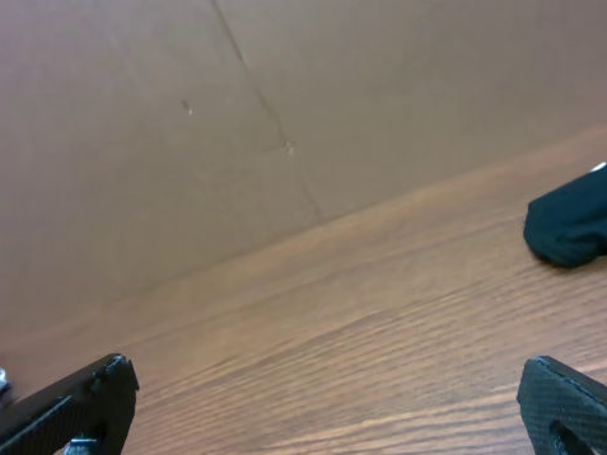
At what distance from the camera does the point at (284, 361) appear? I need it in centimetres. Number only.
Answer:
40.5
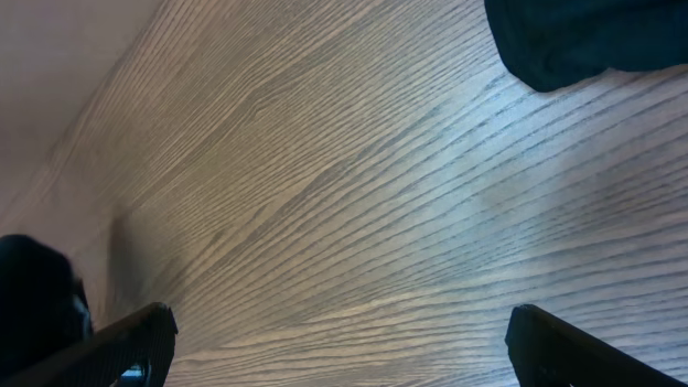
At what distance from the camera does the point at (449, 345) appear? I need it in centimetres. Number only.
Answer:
28.0
